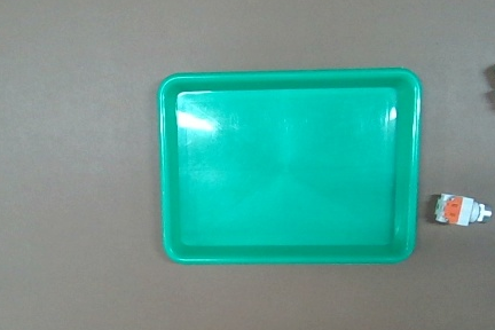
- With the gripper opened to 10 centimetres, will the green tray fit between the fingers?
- nope
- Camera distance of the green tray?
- The depth is 60.7 centimetres.
